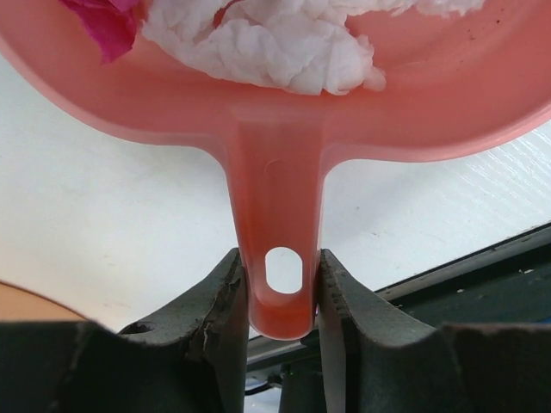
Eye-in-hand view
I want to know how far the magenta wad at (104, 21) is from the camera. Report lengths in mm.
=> Estimated at 99 mm.
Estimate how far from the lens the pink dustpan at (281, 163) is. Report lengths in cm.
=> The depth is 10.4 cm.
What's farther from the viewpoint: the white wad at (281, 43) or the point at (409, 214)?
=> The point at (409, 214), it's more distant.
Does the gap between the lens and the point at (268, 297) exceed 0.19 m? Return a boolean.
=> False
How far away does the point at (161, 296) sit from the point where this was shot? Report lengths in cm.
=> It's 29.8 cm away.
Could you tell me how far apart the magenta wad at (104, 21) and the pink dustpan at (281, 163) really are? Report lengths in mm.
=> Close to 59 mm.
